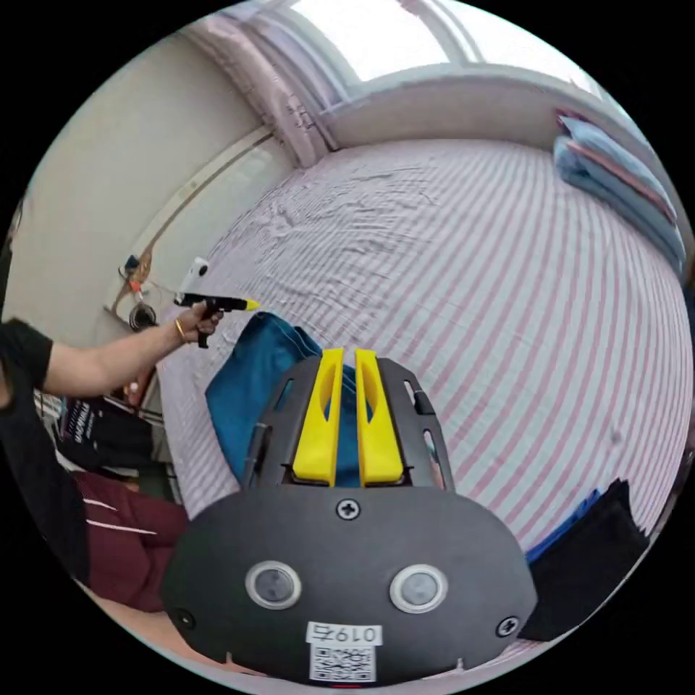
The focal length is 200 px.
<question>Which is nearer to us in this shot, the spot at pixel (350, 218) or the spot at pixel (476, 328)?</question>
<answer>Should be the spot at pixel (476, 328).</answer>
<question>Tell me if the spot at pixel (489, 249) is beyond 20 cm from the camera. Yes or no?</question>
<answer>yes</answer>
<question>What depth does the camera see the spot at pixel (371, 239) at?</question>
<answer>Roughly 58.8 cm from the viewpoint.</answer>
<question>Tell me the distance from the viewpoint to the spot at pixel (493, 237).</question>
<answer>Roughly 38.4 cm from the viewpoint.</answer>
